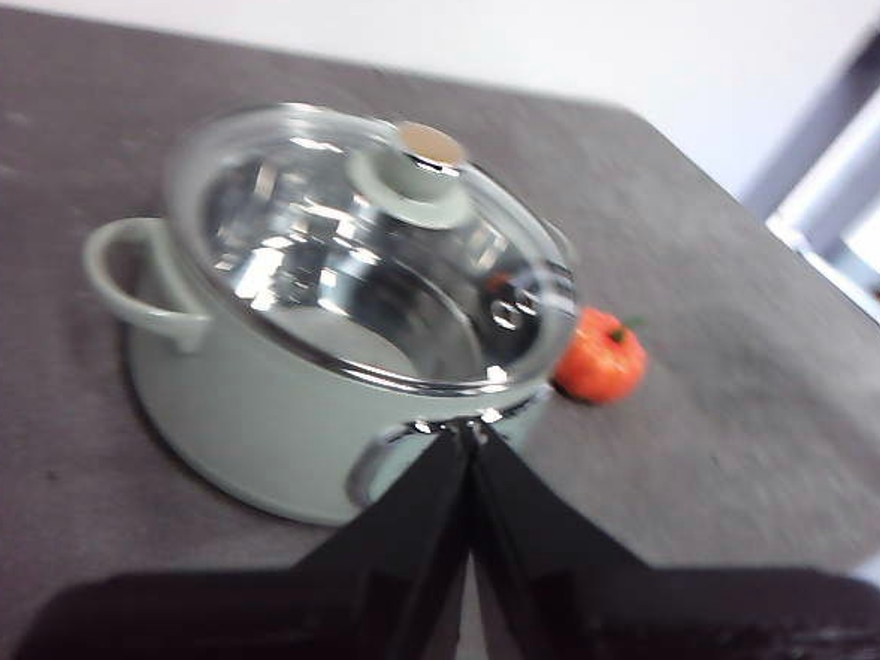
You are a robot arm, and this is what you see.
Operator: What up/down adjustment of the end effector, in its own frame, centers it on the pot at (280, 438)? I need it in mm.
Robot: down 102
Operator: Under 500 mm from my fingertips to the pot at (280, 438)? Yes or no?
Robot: yes
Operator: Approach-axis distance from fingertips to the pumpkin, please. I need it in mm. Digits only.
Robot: 374
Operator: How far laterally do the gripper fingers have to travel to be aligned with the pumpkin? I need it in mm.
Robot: right 105
